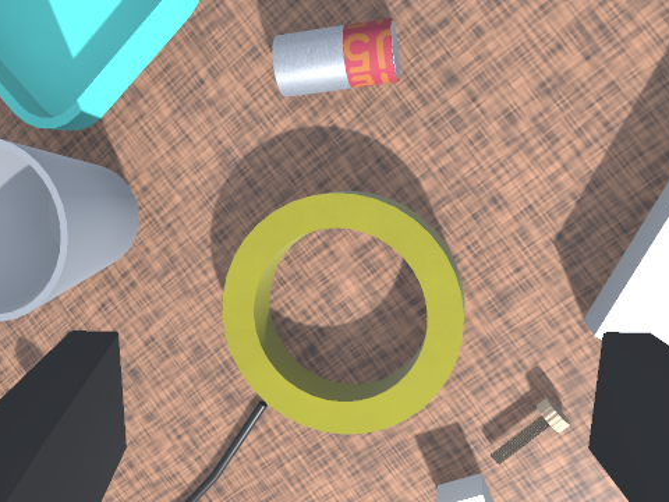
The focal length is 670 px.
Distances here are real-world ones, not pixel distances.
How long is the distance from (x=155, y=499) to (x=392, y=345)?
15.2 cm

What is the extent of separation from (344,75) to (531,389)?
158 millimetres

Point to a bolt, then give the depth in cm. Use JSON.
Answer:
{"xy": [533, 430], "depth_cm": 29.3}

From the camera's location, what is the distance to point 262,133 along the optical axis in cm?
31.1

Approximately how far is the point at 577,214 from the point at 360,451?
0.146 m

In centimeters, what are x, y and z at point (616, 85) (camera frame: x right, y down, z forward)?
(11.4, -6.7, 27.8)

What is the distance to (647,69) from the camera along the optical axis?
0.275m

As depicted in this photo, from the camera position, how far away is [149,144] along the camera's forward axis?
12.71 inches

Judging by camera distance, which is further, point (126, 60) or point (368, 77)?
point (126, 60)

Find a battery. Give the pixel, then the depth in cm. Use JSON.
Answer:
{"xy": [336, 57], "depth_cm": 27.4}

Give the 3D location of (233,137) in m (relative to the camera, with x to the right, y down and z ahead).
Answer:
(-0.047, -0.053, 0.314)

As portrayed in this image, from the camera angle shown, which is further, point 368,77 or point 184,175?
point 184,175

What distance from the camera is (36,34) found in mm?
324

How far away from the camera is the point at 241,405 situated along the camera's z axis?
33.0 centimetres

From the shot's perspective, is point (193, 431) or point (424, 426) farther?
point (193, 431)

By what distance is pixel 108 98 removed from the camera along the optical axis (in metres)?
0.315

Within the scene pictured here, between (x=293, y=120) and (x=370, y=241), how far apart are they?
65 millimetres

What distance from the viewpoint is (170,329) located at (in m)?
0.333

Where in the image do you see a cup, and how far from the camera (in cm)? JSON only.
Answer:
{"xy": [13, 225], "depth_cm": 31.3}

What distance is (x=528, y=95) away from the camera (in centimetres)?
28.5
